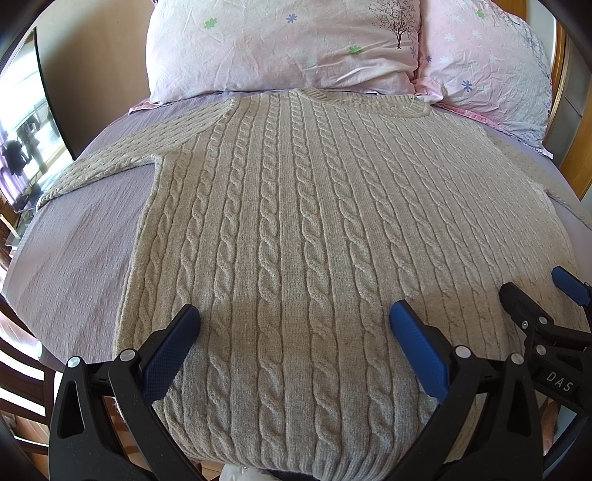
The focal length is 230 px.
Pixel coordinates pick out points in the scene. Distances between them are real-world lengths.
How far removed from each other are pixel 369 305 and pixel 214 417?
3.85 inches

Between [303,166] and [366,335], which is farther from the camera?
[303,166]

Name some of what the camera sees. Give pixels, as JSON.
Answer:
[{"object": "beige cable-knit sweater", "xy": [315, 222]}, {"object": "mirror", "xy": [26, 141]}, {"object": "lilac sheet", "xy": [85, 237]}]

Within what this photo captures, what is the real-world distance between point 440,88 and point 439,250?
37.6cm

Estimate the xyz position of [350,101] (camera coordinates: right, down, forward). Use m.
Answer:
(0.083, -0.208, 0.288)

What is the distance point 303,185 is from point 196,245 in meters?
0.088

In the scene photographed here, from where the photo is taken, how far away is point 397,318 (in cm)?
9.9

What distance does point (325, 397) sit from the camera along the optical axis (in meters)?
0.086

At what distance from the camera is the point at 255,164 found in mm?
184

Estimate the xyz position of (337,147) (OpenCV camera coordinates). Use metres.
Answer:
(0.041, -0.089, 0.201)

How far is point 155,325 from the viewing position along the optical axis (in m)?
0.103

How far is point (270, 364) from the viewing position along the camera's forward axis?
0.096m

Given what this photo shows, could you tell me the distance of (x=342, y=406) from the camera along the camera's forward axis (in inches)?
3.26

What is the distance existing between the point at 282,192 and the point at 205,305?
0.094 metres

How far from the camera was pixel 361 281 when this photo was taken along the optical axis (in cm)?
12.1

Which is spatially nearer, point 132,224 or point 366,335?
point 366,335

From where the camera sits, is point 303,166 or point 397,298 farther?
point 303,166

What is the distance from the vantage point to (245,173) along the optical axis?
178 mm
